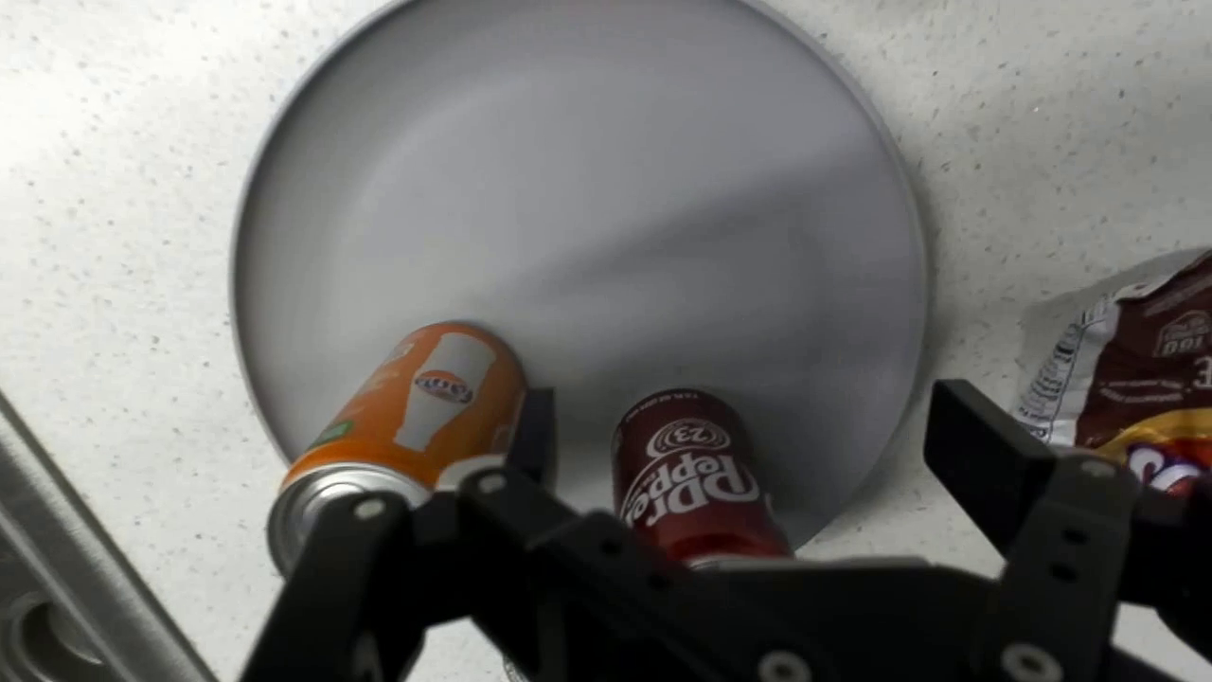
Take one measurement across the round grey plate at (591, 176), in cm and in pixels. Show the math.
True size ~ 25.5 cm
Opposite edges: (247, 187), (925, 297)
Size in pixels = sqrt((925 - 247)**2 + (297 - 187)**2) = 687 px
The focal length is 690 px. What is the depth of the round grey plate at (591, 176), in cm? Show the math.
Depth = focal length * true size / size in pixels = 690 * 25.5 / 687 = 25.6 cm
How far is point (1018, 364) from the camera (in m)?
0.29
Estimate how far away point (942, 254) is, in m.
0.27
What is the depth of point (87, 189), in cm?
26.3
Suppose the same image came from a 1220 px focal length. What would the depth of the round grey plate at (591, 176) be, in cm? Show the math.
Depth = focal length * true size / size in pixels = 1220 * 25.5 / 687 = 45.3 cm
